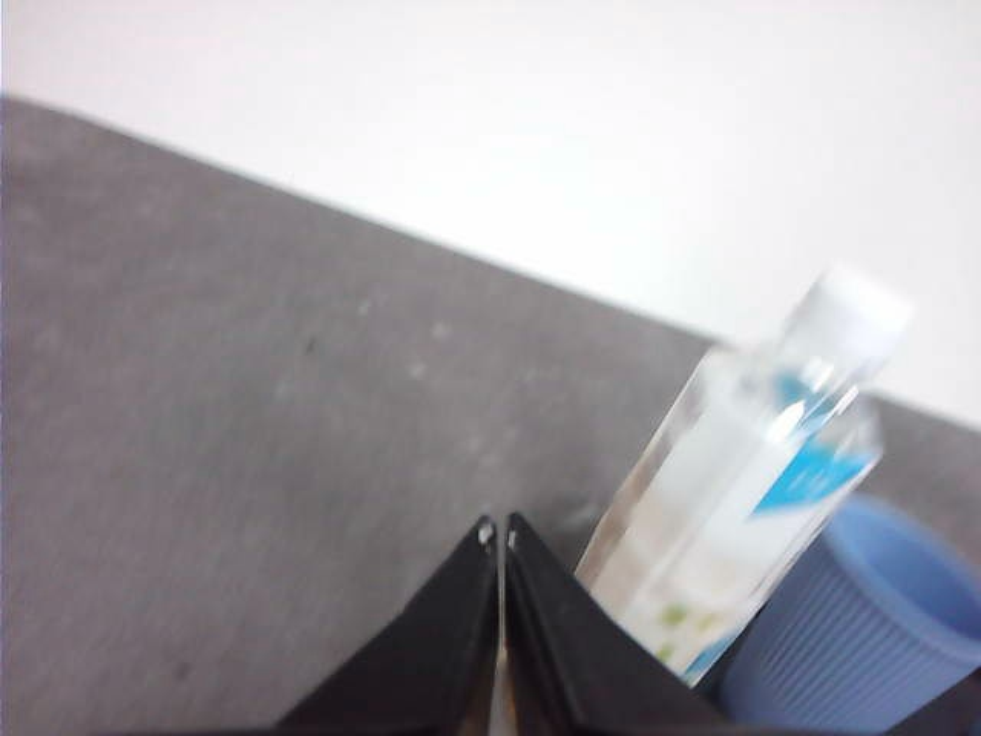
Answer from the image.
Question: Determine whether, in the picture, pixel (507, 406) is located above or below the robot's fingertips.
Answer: Above.

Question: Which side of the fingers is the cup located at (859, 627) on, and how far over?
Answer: Right: 5.6 inches.

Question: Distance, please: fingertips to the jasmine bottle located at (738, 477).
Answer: ~4.7 inches.

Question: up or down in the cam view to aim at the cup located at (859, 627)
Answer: Down.

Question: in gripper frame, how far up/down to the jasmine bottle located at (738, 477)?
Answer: Down: 1.4 inches.

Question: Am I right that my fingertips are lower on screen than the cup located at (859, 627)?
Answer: No.

